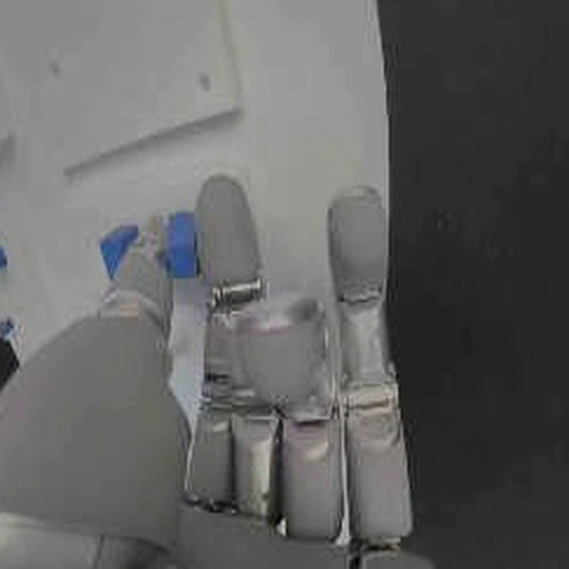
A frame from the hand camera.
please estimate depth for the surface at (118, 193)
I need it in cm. I'd say 15.0 cm.
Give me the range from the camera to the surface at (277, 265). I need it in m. It's about 0.150 m away.
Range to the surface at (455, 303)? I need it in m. It's roughly 0.138 m from the lens.
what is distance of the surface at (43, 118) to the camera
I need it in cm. Roughly 13.9 cm from the viewpoint.
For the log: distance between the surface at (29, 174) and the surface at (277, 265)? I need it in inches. Estimated: 6.7 in.
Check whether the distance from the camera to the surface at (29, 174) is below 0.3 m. Yes.
